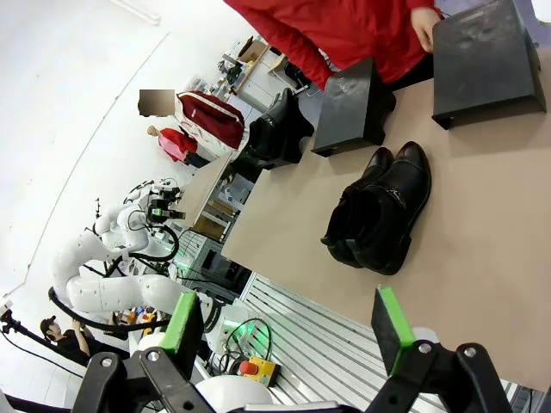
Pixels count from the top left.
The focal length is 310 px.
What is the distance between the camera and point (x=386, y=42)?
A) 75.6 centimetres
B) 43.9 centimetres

A) 75.6 centimetres

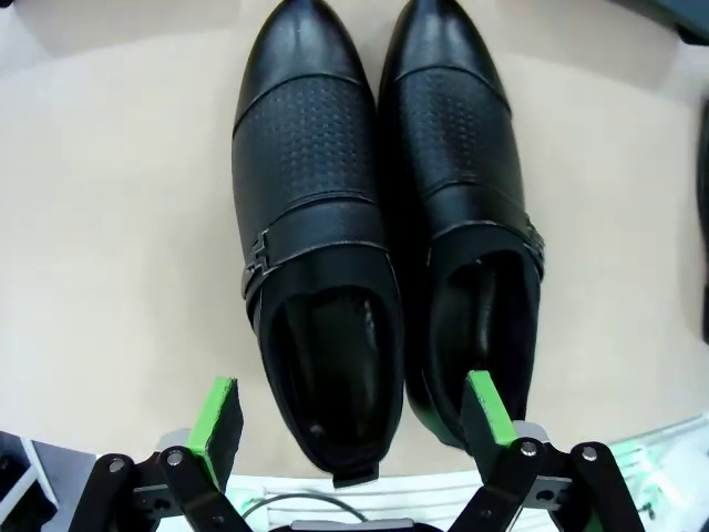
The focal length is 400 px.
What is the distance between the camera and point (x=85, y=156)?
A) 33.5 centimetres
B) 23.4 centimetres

B) 23.4 centimetres

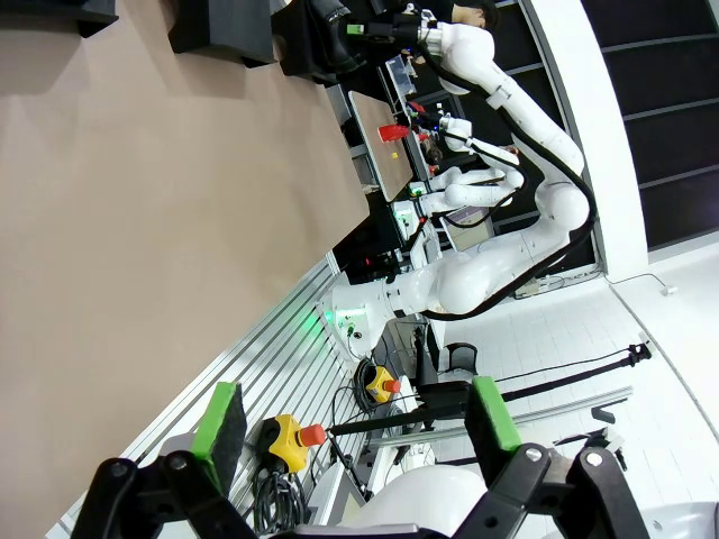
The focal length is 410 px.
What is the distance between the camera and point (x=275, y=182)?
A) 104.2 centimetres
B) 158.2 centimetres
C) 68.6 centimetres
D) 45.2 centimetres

C) 68.6 centimetres

